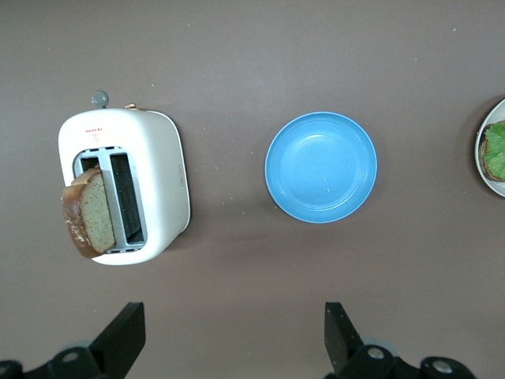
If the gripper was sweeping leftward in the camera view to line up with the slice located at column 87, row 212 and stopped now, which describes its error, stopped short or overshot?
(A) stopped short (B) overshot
(A) stopped short
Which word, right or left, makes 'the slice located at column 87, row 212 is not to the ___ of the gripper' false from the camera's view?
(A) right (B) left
(B) left
